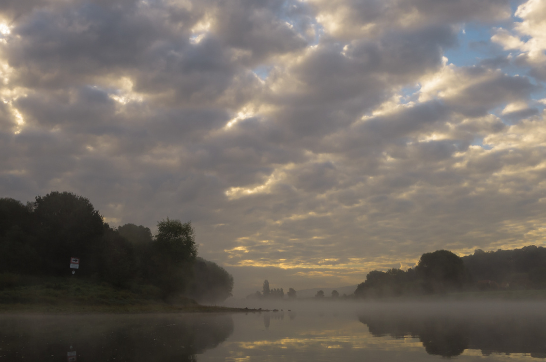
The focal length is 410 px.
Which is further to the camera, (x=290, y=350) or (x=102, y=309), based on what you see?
(x=102, y=309)

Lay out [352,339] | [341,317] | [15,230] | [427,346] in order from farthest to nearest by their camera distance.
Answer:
1. [15,230]
2. [341,317]
3. [352,339]
4. [427,346]

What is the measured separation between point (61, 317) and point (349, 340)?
37.1 metres

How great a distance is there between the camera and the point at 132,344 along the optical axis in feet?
76.9

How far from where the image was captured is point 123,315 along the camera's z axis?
5641 centimetres

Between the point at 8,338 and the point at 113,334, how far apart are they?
6921 mm

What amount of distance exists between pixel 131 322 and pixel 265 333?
61.6ft

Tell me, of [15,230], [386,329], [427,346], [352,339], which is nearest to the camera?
[427,346]

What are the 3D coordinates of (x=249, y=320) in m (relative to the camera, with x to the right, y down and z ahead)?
(-3.17, 18.38, 53.08)

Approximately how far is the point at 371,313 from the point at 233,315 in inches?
981

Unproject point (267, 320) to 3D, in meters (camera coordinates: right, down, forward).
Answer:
(-0.84, 18.55, 53.75)

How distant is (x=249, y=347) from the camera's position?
75.7 ft

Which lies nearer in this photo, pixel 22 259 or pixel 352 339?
pixel 352 339

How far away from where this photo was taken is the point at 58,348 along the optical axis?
20935 millimetres

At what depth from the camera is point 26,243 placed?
7442cm

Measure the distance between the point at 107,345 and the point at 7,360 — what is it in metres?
6.77

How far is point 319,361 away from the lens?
17947mm

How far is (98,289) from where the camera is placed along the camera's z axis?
6859 cm

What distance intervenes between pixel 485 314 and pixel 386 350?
5529 centimetres

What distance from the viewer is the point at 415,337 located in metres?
28.6

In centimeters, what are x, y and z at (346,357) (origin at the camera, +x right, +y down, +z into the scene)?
(337, 823, 1905)

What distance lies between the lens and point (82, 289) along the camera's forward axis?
216 feet

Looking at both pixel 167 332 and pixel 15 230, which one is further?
pixel 15 230
